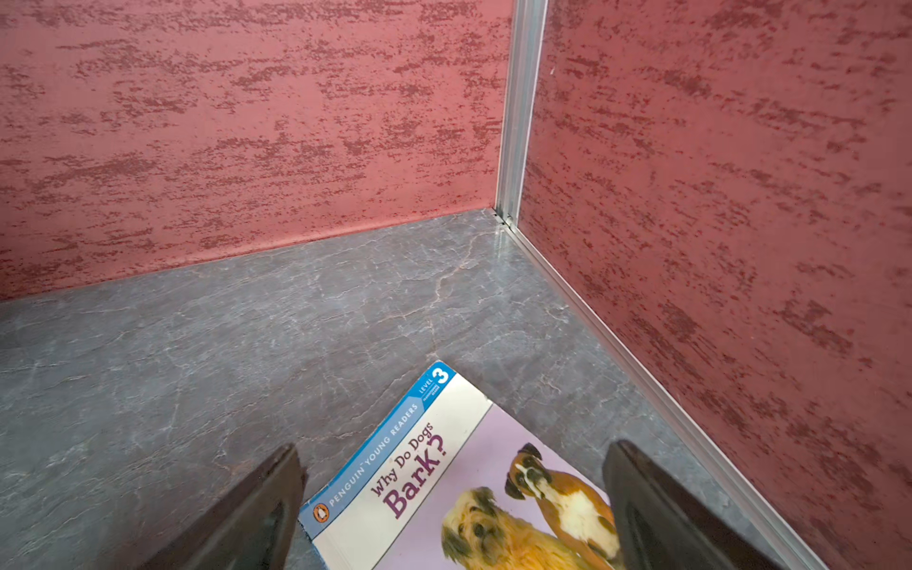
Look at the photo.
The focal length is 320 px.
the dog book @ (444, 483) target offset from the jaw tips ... 0.006 metres left; 0.144 metres down; 0.086 metres forward
